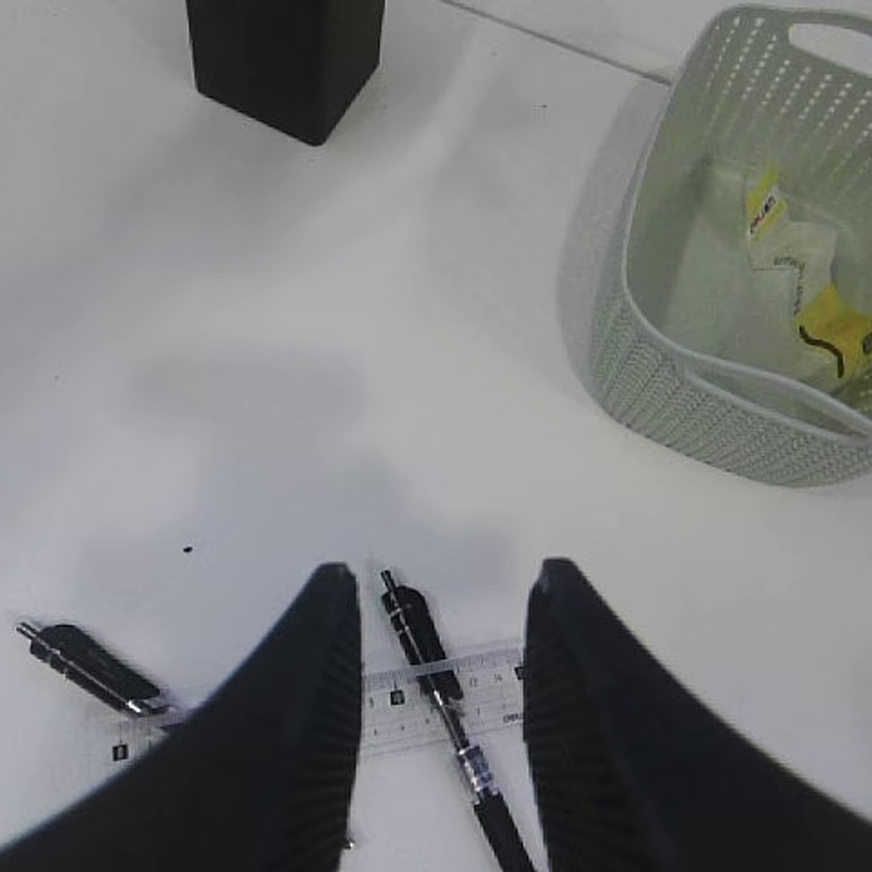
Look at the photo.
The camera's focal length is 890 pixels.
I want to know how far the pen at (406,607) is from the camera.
about 0.355 m
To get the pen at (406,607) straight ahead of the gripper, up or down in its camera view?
down
